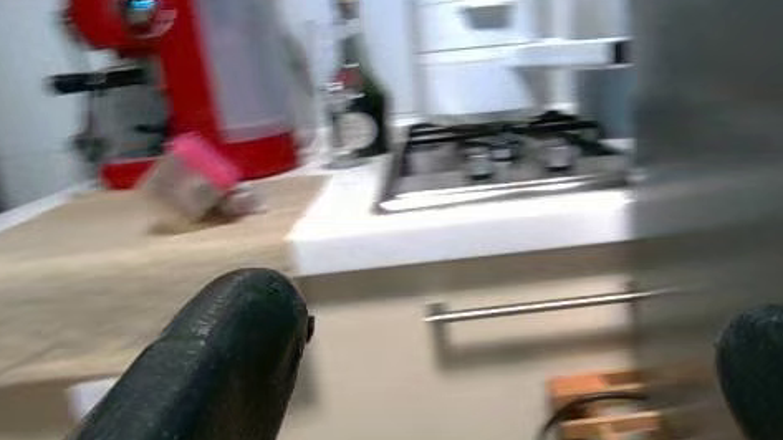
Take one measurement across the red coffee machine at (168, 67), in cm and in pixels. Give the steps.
Actual size ≈ 31.9 cm
Endpoints: (54, 76), (285, 58)
Size in pixels = √((285 - 54)² + (76 - 58)²) = 232 px
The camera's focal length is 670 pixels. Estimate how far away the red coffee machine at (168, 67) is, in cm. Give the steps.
Distance from the camera = focal length · actual size / size in pixels = 670 · 31.9 / 232 = 92.1 cm
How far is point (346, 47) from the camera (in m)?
0.97
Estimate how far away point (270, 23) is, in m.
0.90
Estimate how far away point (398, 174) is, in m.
0.74
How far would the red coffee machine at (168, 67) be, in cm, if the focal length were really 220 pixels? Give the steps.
Distance from the camera = focal length · actual size / size in pixels = 220 · 31.9 / 232 = 30.2 cm
